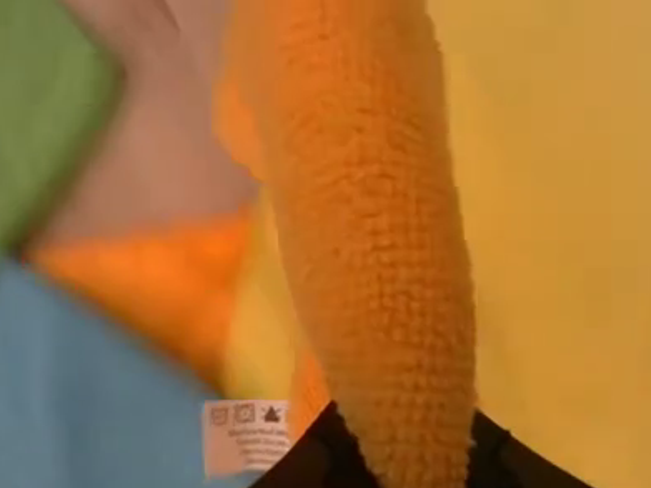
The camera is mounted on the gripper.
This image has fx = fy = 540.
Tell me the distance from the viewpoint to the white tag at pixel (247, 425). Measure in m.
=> 0.214 m
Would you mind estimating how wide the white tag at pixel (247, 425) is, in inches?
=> 1.4 in
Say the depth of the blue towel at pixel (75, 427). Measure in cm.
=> 23.1 cm
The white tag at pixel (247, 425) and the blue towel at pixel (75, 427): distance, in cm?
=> 7.9 cm
